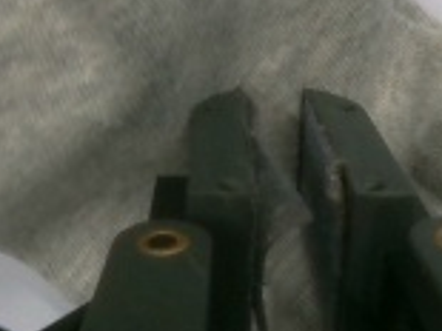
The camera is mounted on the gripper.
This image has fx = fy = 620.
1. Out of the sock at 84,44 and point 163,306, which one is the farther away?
the sock at 84,44
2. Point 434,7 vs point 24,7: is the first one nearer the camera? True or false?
false
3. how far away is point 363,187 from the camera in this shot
69 millimeters
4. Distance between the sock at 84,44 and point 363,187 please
40 millimeters
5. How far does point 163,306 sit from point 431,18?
94 millimeters
